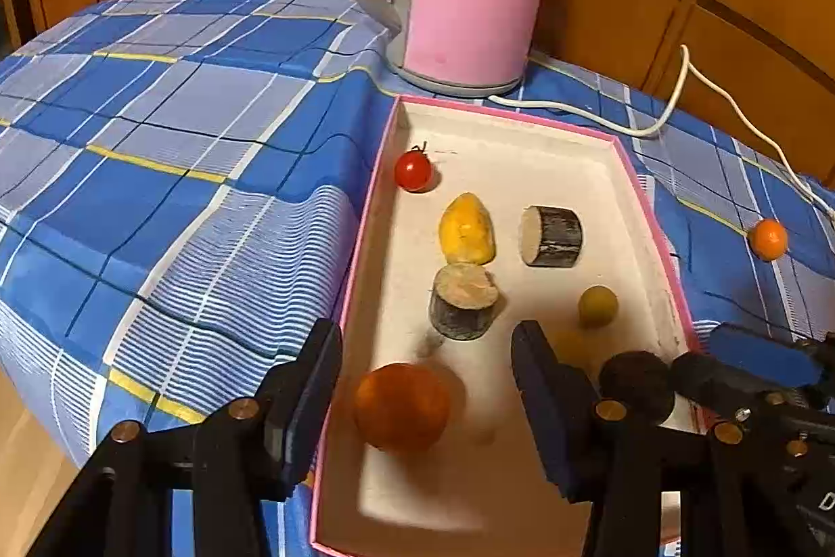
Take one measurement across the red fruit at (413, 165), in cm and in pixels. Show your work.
Real size ≈ 2.8 cm
Edge pixels: (413, 148), (413, 191)
Apparent size = 191 - 148 = 43 px
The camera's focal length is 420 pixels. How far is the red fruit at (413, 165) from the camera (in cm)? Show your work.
Depth = focal length × real size / apparent size = 420 × 2.8 / 43 = 27.3 cm
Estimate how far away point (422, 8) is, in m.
0.325
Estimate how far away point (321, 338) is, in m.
0.105
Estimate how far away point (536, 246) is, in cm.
22.8
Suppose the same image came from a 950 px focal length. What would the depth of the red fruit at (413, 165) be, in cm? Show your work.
Depth = focal length × real size / apparent size = 950 × 2.8 / 43 = 61.9 cm
